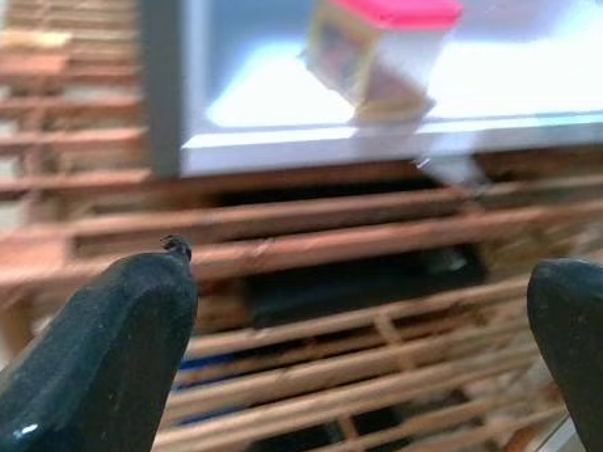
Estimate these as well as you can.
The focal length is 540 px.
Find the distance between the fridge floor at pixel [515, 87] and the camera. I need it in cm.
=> I'd estimate 39.7 cm.
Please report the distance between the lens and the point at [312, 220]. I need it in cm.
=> 33.1 cm, roughly.
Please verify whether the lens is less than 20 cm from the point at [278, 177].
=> nope
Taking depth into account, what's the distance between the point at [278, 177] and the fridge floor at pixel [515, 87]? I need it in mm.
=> About 198 mm.
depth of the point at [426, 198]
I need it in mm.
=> Depth: 356 mm.
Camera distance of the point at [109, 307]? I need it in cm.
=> Around 7.1 cm.
